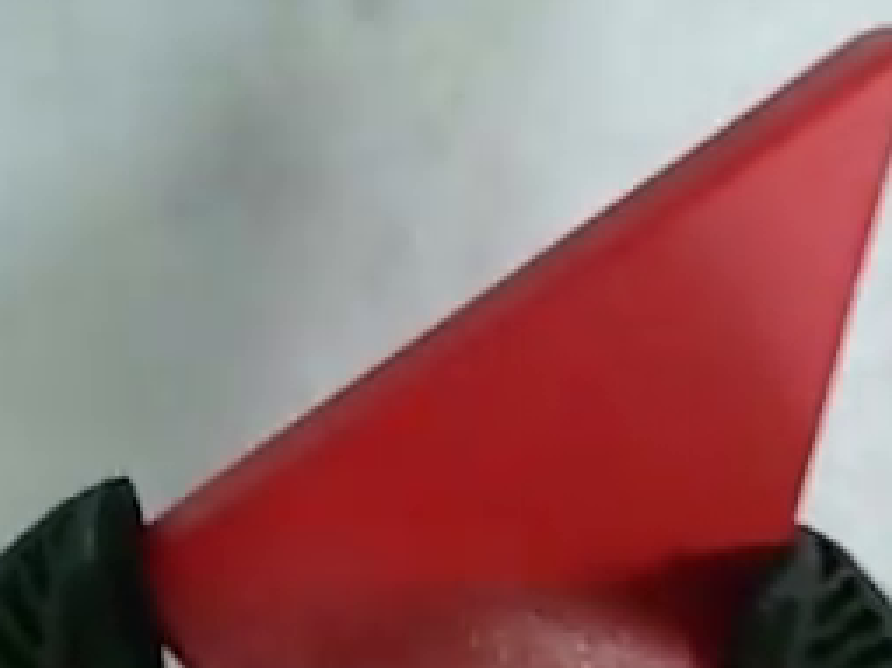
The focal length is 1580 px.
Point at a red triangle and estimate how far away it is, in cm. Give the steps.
Location: (564, 410)
Opposite edges: (248, 455), (739, 585)
Span in the image = √((739 - 248)² + (585 - 455)²) = 508 px
Actual span ≈ 4.1 cm
Depth = focal length × actual span / span in the image = 1580 × 4.1 / 508 = 12.8 cm
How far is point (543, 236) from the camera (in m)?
0.192
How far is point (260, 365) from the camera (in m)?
0.200
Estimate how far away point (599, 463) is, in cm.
12.3
